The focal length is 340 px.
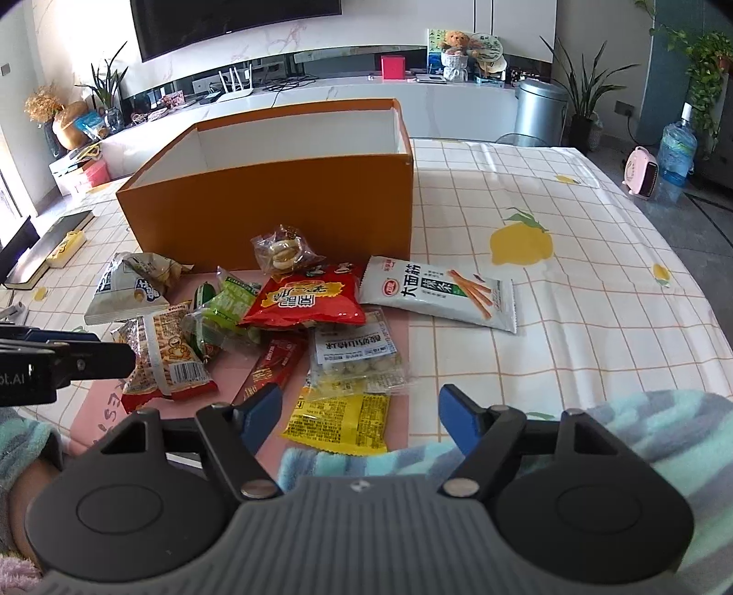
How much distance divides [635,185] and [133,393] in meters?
1.921

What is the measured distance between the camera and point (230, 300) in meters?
0.246

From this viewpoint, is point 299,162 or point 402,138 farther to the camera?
point 402,138

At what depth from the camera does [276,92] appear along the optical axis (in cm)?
142.6

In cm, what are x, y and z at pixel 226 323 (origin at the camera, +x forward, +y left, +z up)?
(24.6, 10.4, -1.1)

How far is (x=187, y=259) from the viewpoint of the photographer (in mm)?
329

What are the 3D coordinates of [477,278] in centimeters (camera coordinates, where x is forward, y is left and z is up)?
(30.1, -10.4, 2.7)

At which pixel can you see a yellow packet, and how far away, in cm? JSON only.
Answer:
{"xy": [339, 417], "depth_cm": 21.3}

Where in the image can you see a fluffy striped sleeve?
[618,425]

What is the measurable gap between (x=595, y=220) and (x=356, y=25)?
1.689m

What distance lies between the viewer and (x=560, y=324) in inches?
10.45

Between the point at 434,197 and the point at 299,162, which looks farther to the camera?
the point at 434,197

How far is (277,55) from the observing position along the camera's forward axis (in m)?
1.467

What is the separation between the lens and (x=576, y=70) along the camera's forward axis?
4.373 ft

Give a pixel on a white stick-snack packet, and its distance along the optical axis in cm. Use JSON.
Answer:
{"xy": [439, 293], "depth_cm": 28.7}

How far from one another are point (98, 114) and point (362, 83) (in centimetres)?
172.0

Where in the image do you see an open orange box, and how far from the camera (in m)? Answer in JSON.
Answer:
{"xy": [274, 196], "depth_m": 0.276}

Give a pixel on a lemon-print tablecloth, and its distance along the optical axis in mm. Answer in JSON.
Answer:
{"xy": [549, 320], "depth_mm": 268}

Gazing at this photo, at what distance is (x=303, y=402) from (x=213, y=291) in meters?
0.154

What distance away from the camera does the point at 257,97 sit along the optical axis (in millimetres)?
1440

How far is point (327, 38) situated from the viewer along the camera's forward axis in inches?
54.76

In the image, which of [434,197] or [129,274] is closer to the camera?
[129,274]
